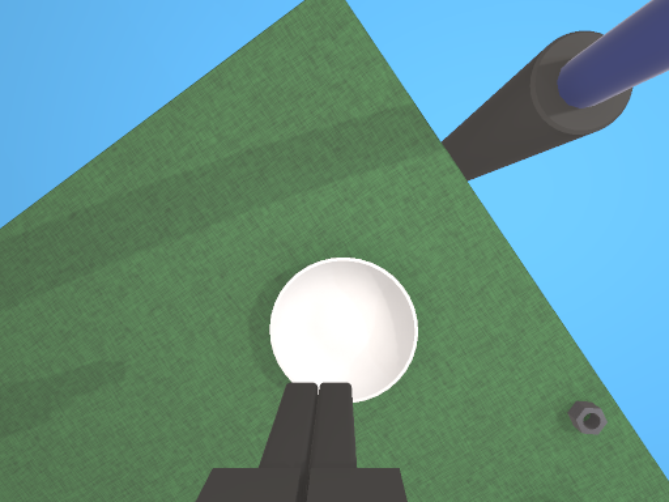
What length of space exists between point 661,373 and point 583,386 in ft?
3.247

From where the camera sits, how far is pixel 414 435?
35.9cm

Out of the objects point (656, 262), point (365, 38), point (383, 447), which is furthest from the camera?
point (656, 262)

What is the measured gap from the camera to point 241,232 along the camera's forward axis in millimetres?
352

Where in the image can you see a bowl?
(344, 327)

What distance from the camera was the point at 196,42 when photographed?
1003mm

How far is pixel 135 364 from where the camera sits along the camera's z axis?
36.4 centimetres

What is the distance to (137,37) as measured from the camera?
100.8cm

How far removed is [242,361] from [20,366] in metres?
0.232

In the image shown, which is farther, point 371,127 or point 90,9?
point 90,9

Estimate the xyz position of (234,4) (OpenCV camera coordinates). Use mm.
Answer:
(-279, -688, 993)

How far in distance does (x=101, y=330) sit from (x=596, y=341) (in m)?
1.203

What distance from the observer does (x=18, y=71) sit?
3.362 feet

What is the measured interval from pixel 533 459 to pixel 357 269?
0.862ft

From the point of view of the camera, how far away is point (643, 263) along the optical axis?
3.291 feet

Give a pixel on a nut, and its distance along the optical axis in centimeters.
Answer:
[592,422], 34.6 centimeters

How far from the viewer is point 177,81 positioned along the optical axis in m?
1.012

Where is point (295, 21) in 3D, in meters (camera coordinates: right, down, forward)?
(-0.037, -0.217, 0.337)

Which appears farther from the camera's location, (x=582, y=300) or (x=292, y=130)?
(x=582, y=300)
